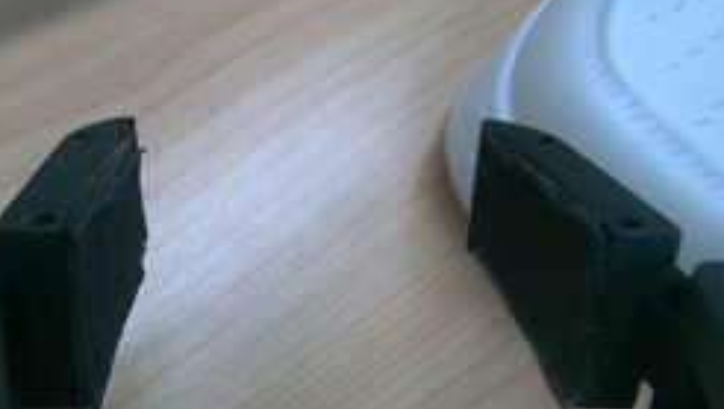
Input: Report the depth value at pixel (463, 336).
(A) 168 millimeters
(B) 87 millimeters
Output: (A)
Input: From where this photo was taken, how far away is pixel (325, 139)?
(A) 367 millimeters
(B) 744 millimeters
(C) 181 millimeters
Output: (C)
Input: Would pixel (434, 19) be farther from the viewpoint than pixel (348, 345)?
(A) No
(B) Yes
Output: (B)
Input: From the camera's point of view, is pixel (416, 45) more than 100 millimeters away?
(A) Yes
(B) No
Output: (A)
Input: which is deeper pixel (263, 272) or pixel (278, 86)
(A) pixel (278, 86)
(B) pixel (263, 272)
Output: (A)
